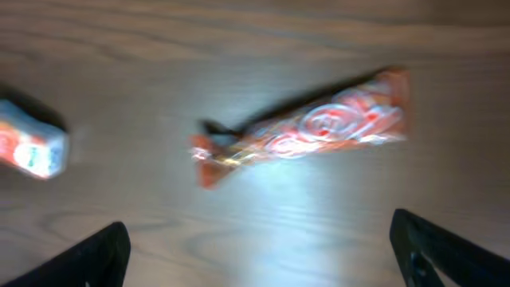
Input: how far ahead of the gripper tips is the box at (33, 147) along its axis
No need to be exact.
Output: 6 in
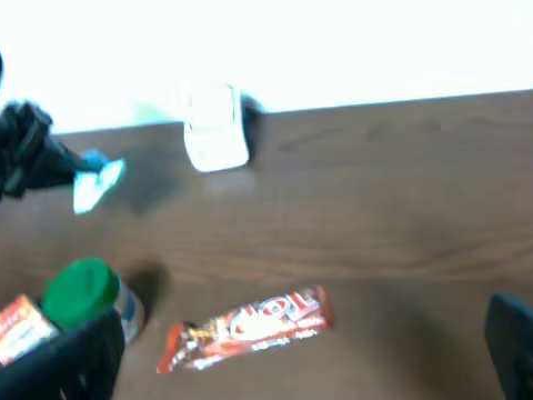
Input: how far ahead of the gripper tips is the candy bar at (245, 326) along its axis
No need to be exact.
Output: 8 in
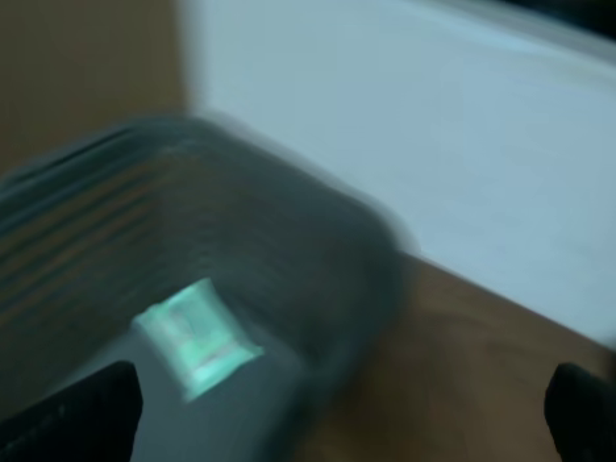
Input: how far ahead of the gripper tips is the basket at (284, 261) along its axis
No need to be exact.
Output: 13 in
